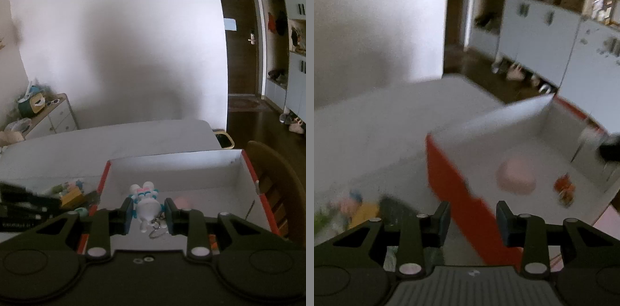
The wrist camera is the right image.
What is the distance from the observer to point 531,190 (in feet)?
1.132

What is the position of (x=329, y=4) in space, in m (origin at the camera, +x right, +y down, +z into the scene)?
(-0.664, -0.709, 0.668)

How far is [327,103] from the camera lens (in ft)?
3.326

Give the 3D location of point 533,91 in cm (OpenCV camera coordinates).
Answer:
(71.1, -66.1, 217.0)

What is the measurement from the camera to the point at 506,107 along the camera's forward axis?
0.336m

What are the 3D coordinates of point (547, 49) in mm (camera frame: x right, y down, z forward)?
(785, -1030, 1837)

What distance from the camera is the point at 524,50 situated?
2.083 metres

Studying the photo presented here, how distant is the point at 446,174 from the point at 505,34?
96.20 inches

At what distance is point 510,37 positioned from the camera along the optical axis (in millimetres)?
2163

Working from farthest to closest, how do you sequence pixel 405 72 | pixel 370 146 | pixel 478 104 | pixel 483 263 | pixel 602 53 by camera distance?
pixel 602 53 > pixel 405 72 > pixel 478 104 > pixel 370 146 > pixel 483 263

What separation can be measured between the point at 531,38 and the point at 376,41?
161.3 centimetres

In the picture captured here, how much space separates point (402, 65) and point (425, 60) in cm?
15.5

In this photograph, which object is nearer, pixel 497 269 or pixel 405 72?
pixel 497 269

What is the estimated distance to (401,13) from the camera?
935mm

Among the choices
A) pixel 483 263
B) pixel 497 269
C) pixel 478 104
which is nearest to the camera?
pixel 497 269

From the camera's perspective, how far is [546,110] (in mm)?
409

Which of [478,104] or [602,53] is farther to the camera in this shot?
[602,53]

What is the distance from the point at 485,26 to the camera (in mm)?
2454

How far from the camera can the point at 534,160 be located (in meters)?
0.400

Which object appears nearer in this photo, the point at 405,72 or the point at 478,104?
the point at 478,104

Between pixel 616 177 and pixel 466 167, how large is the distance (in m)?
0.276

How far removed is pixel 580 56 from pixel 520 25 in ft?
2.569

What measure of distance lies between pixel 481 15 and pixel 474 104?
8.859ft
